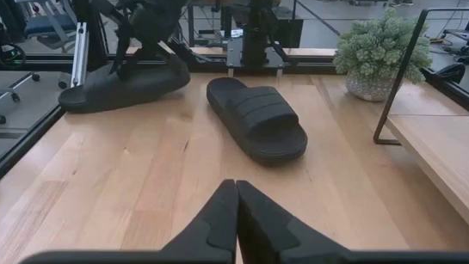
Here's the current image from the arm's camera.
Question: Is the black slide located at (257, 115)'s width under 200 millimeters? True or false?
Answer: True

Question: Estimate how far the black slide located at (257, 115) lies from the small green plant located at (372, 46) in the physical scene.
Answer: It's about 231 millimeters.

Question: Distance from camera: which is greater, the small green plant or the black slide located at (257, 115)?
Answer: The small green plant lies farther out.

